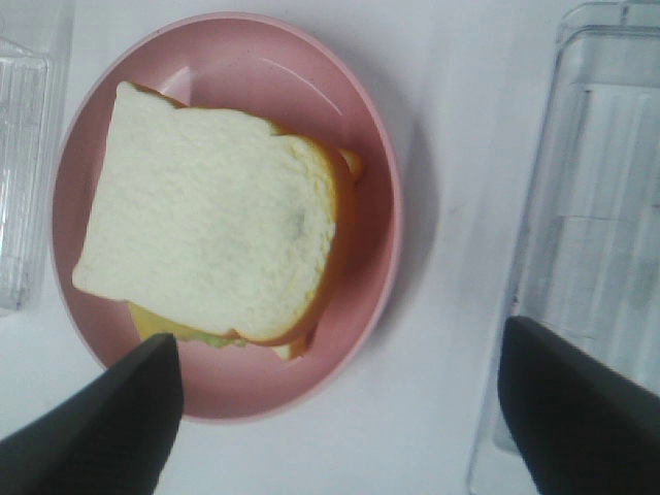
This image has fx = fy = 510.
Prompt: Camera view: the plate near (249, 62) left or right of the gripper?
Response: left

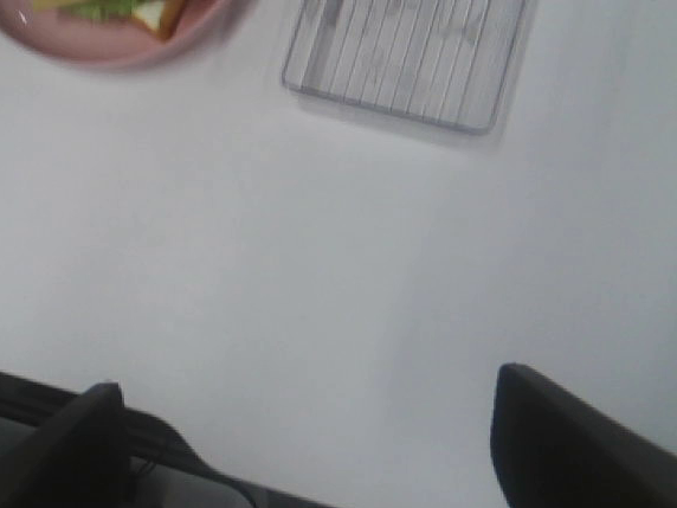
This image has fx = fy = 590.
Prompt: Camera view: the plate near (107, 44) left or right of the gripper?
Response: left

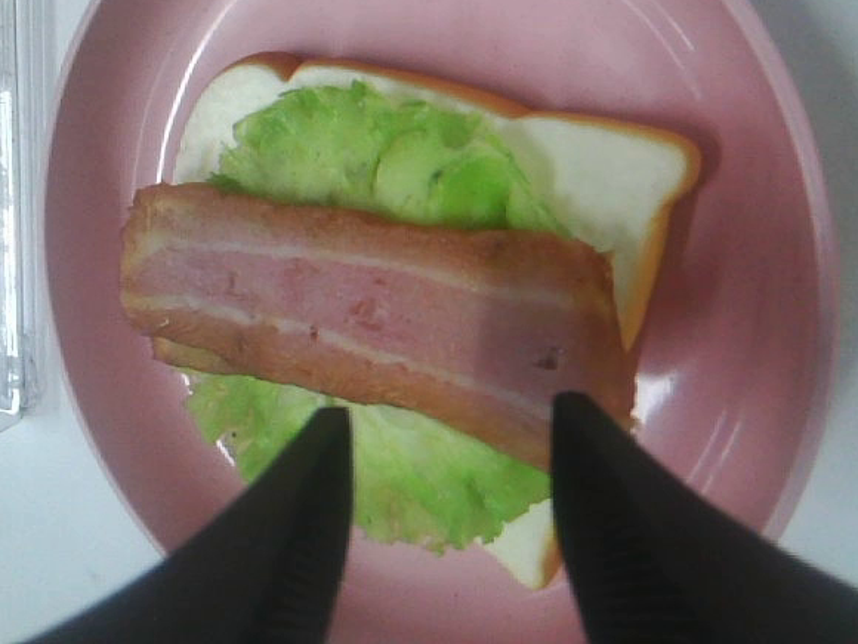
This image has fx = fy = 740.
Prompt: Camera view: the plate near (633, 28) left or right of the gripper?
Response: right

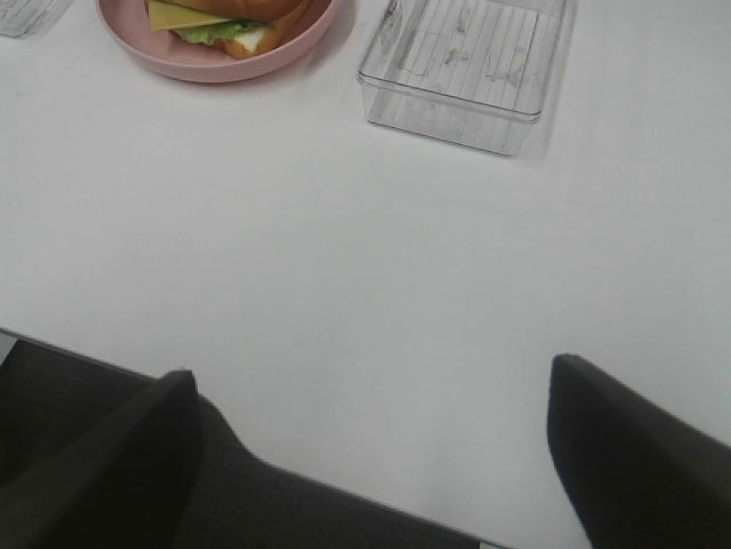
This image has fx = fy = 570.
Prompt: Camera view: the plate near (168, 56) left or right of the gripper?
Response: left

